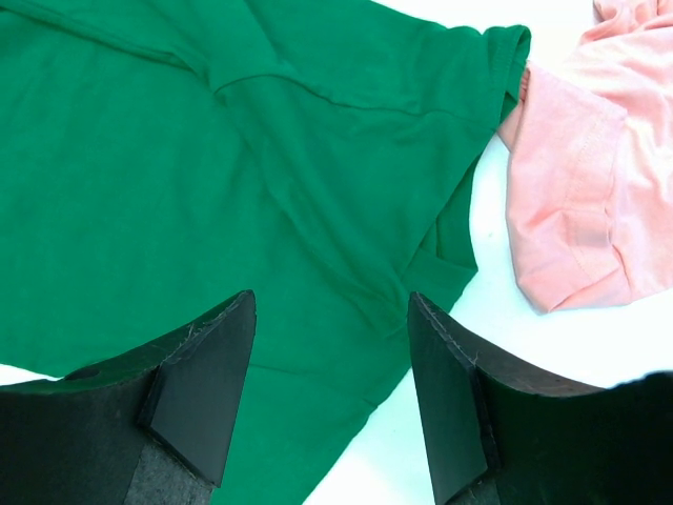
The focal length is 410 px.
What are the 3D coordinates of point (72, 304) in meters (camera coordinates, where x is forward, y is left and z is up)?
(0.252, 0.168, -0.034)

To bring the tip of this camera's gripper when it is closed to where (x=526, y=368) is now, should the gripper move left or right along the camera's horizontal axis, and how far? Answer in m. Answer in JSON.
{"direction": "right", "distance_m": 0.041}

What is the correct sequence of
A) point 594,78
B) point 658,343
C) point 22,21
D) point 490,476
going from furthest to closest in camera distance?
point 658,343 > point 594,78 > point 22,21 > point 490,476

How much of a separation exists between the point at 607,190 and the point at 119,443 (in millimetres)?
354

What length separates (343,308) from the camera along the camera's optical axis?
28.4cm

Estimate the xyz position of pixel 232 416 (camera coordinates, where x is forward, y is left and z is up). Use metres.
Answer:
(0.121, 0.033, -0.049)

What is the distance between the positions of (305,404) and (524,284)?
18.3 centimetres

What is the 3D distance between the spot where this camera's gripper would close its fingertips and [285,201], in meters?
0.140

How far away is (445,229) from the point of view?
0.990 feet

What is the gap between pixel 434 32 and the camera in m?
0.292

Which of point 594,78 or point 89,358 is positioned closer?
point 89,358

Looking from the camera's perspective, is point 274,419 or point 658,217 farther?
point 658,217

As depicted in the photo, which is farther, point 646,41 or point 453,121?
point 646,41

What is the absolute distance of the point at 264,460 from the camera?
0.894 ft

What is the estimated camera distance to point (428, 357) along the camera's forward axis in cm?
10.9

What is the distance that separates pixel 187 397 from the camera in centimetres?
8.6

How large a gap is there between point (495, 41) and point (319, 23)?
0.122 metres

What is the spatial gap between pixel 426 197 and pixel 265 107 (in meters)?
0.125

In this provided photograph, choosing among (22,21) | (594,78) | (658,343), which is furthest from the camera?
(658,343)

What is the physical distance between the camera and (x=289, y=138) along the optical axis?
27.6 centimetres

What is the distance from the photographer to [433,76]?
11.38 inches

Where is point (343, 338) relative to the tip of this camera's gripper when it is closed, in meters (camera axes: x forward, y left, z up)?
(0.134, -0.004, -0.042)

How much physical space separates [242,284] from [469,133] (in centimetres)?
18.5

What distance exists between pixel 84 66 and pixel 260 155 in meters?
0.121

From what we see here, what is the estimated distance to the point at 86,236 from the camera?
0.839 ft

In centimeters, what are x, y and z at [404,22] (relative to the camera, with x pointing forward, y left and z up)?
(29.9, -4.3, 16.6)

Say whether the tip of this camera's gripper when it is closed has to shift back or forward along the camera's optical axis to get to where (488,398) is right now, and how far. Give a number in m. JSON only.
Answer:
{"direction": "back", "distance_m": 0.084}
